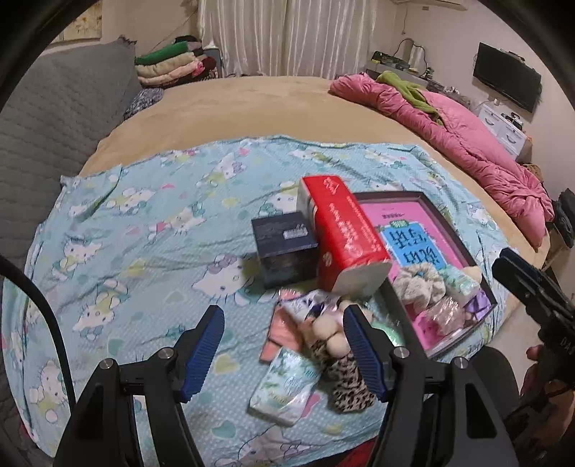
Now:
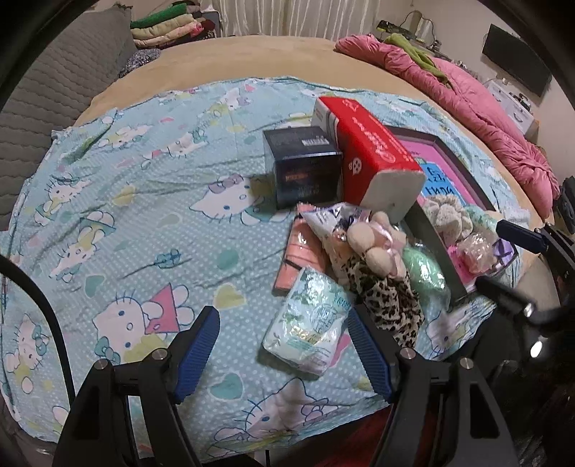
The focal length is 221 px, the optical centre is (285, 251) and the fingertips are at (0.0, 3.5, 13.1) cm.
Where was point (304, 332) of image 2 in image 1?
[279, 396]
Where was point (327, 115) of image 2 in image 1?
[308, 201]
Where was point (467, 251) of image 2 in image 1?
[435, 317]
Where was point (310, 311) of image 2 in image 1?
[284, 381]
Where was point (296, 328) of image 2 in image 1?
[273, 392]
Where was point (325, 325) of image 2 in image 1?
[296, 390]
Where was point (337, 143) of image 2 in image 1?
[315, 233]
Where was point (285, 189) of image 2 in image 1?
[271, 272]
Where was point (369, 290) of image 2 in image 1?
[330, 367]
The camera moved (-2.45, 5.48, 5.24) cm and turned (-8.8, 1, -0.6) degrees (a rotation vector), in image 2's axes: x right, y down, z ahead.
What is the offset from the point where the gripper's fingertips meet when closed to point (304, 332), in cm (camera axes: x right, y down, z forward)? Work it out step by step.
Match in image 1: (279, 396)
Lens distortion: too large to triangulate
Depth ~ 15.4 cm
Right of the camera ~ 1.4 cm
Down from the camera ~ 5.9 cm
From the fingertips = (right, down, depth) - fingertips = (1.4, 5.9, 15.4) - (0.0, 3.5, 13.1) = (1.4, 2.4, 2.3) cm
Between the fingers? no
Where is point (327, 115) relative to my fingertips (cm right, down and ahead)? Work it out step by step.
Match in image 1: (308, 201)
Lens distortion: too large to triangulate
Depth ~ 23.3 cm
Right of the camera ~ 5.2 cm
Down from the camera ~ -16.8 cm
From the fingertips = (right, down, depth) - fingertips = (5.2, -16.8, 23.3) - (0.0, 3.5, 13.1) = (5.2, -20.3, 10.2) cm
Between the fingers? no
